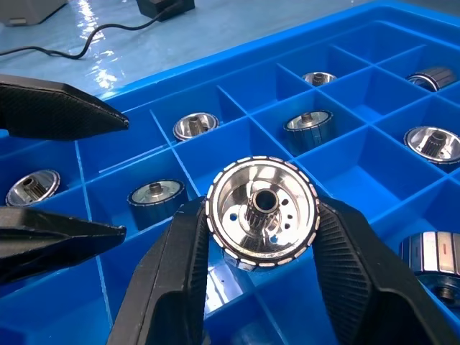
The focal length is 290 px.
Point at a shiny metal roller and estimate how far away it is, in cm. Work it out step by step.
Position in the image: (261, 205)
Edge pixels: (245, 158), (280, 264)
Apparent size = √((280 − 245)² + (264 − 158)²) = 112 px
True size ≈ 3.5 cm
Distance from the camera = focal length × true size ÷ apparent size = 290 × 3.5 ÷ 112 = 9.1 cm
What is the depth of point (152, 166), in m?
0.17
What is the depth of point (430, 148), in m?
0.16
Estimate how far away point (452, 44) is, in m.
0.19
